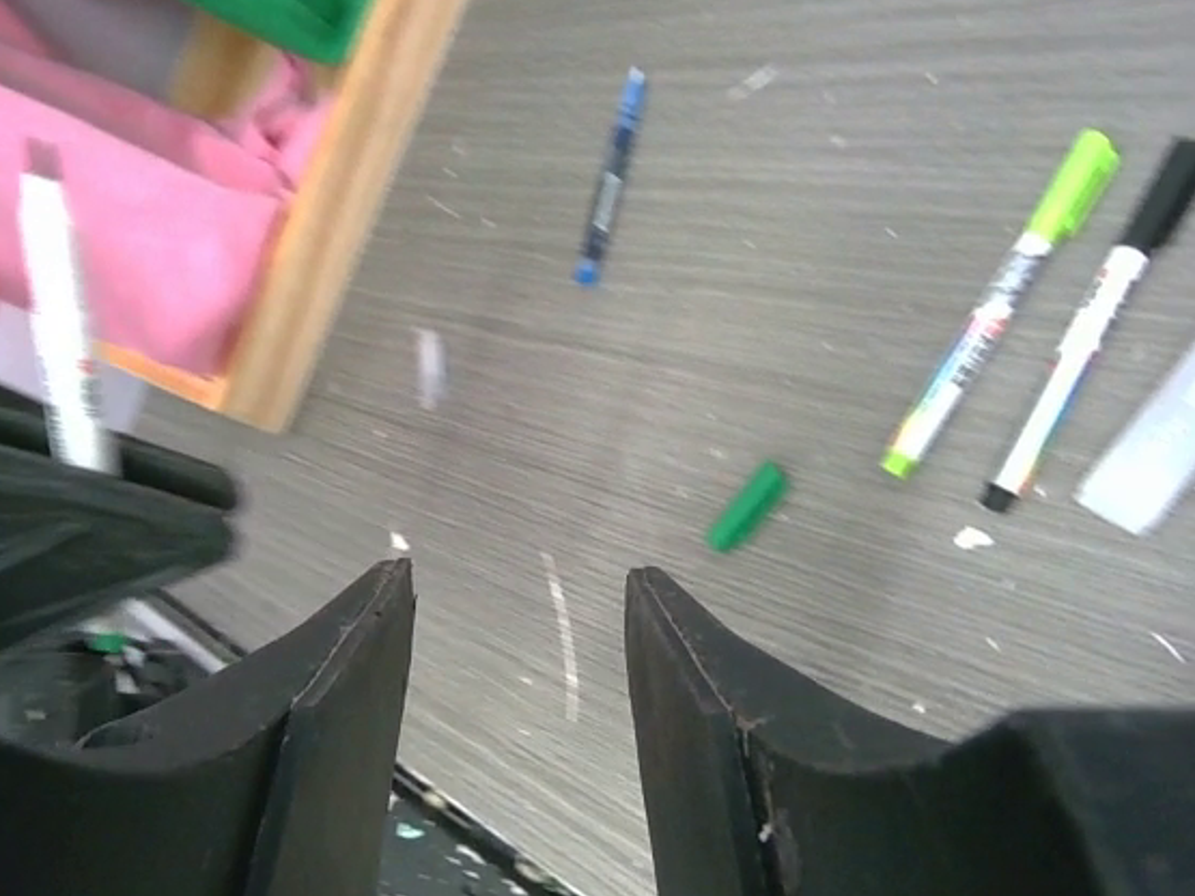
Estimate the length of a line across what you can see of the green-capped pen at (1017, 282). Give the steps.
Actual size ~ 14.0 cm
Edges: (899, 476), (1106, 138)
Size in pixels = sqrt((1106 - 899)**2 + (476 - 138)**2) = 396 px
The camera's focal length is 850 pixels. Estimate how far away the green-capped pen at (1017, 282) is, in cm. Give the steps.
Distance = focal length * actual size / size in pixels = 850 * 14.0 / 396 = 30.1 cm
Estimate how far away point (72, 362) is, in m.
0.19
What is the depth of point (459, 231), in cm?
49.3
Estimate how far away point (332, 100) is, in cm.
56.0
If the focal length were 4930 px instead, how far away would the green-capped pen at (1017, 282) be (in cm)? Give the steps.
Distance = focal length * actual size / size in pixels = 4930 * 14.0 / 396 = 174.3 cm
